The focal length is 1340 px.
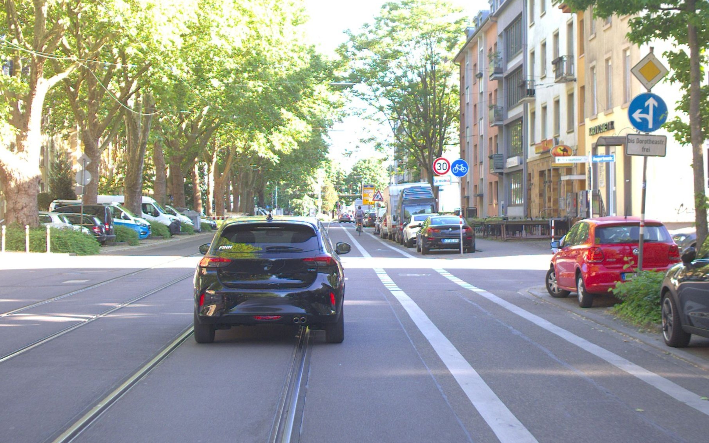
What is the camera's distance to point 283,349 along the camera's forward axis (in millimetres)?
14965

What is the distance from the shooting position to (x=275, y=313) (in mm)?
14243

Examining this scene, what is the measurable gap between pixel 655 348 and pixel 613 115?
33.0 m

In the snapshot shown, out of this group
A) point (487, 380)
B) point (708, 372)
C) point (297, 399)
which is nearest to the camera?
point (297, 399)

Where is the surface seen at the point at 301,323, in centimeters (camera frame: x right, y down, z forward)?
(-57, 109, 1449)

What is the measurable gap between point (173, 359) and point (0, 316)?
704cm

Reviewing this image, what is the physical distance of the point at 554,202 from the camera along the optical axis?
67752mm

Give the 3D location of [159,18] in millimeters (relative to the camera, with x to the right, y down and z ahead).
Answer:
(-6622, -6844, 45535)

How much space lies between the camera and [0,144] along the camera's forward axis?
48381 millimetres

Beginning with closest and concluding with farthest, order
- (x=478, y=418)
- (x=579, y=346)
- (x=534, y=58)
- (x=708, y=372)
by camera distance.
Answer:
(x=478, y=418)
(x=708, y=372)
(x=579, y=346)
(x=534, y=58)

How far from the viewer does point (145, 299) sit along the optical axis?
2414 cm

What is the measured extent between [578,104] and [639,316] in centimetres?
4227

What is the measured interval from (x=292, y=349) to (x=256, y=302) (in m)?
1.00

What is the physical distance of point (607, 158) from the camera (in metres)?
50.0

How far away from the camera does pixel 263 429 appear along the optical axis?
31.2ft

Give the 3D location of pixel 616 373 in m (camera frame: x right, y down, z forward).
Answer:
(2.59, 1.49, 13.29)

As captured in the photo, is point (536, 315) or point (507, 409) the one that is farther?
point (536, 315)

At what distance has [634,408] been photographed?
11.1 meters

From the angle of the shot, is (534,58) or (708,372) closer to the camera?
(708,372)

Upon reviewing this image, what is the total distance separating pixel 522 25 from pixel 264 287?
2537 inches

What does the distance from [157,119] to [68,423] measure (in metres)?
64.0

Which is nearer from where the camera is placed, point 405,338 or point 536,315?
point 405,338

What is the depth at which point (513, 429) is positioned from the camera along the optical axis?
967cm
